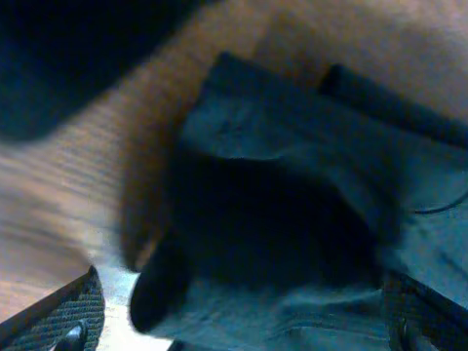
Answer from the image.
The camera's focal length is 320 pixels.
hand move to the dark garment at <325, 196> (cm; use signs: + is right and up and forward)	+2.5, +2.5, +1.1
